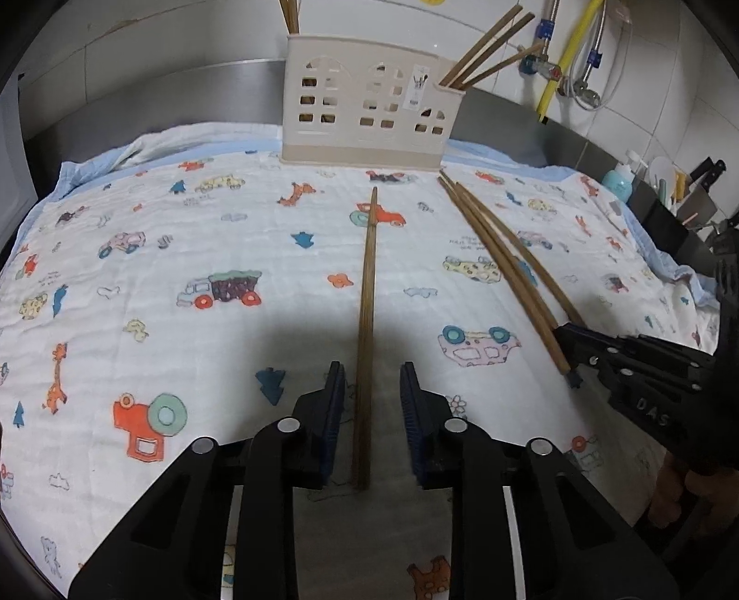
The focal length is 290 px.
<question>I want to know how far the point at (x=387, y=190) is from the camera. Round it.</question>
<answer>0.26 meters.</answer>
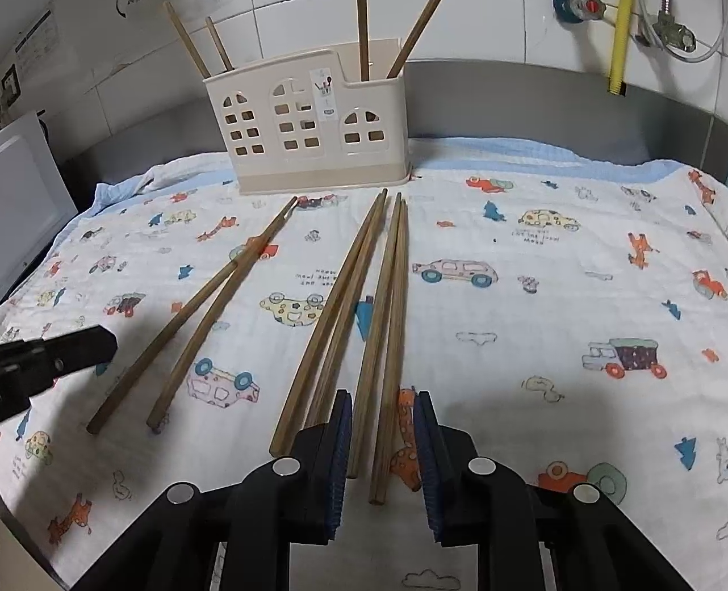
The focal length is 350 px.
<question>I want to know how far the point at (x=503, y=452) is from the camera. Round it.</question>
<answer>0.14 meters.</answer>
